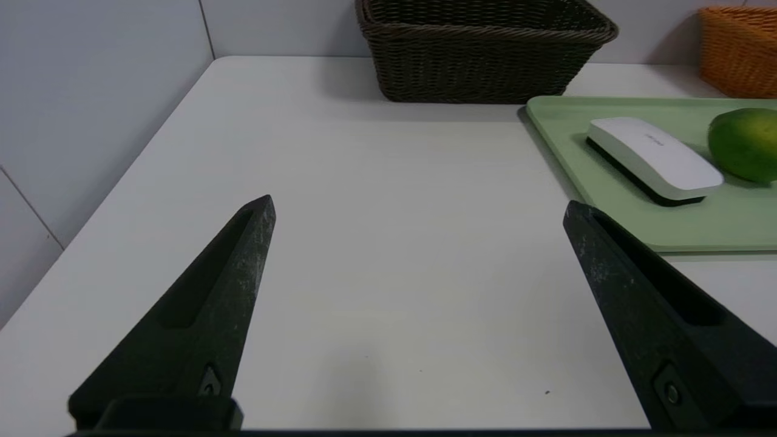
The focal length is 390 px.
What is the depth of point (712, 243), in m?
0.31
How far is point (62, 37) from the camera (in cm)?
30.7
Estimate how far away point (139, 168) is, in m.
0.37
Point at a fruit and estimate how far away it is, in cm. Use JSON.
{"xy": [743, 129], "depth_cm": 36.2}
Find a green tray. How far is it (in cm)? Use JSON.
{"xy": [726, 223], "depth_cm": 33.7}
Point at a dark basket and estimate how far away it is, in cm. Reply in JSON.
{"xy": [462, 50], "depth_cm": 43.3}
